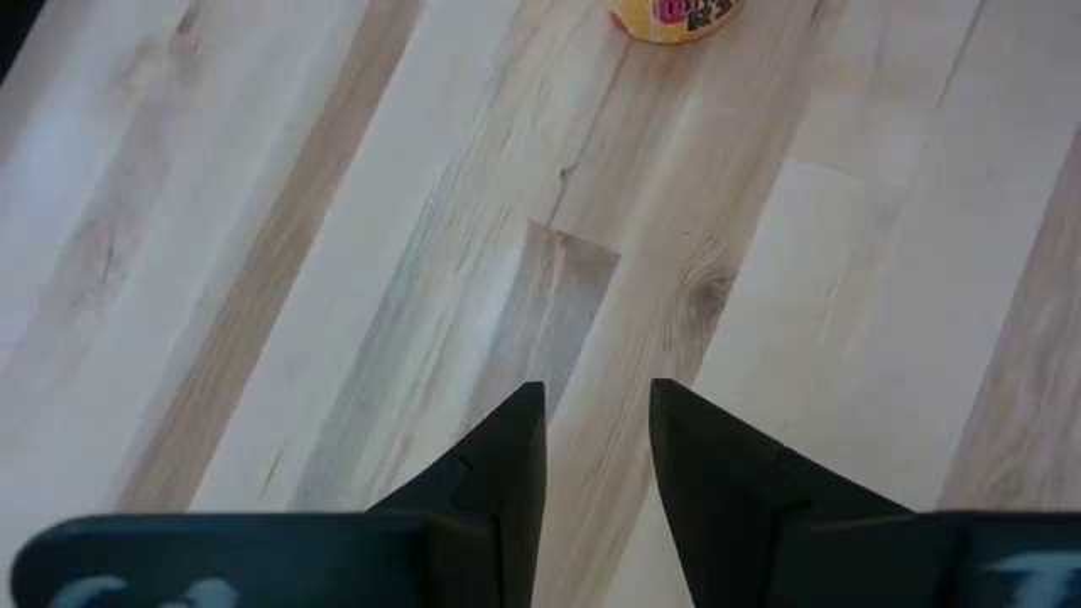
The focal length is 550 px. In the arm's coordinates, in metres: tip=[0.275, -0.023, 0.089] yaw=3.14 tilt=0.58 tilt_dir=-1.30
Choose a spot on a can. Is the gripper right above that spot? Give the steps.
Can: pixel (666, 27)
Spot straight below the gripper: (620, 413)
Error right in the picture ≈ 0.024 m
Error up in the picture ≈ 0.151 m
Picture right, in the arm's axes = (cos(yaw), sin(yaw)) = (cos(3.14), sin(3.14)) = (-1.000, 0.002)
Picture up, in the arm's axes = (-sin(yaw), cos(yaw)) = (-0.002, -1.000)
Move = error right * picture right + error up * picture up = 0.024 * (-1.000, 0.002) + 0.151 * (-0.002, -1.000) = (-0.024, -0.151) m
Goal = tip + move = (0.275, -0.023) + (-0.024, -0.151) = (0.251, -0.174) m
Length of the move = sqrt((-0.024)^2 + (-0.151)^2) = 0.153 m
Lined up (within 0.02 m)? 0.153 >= 0.02, so no
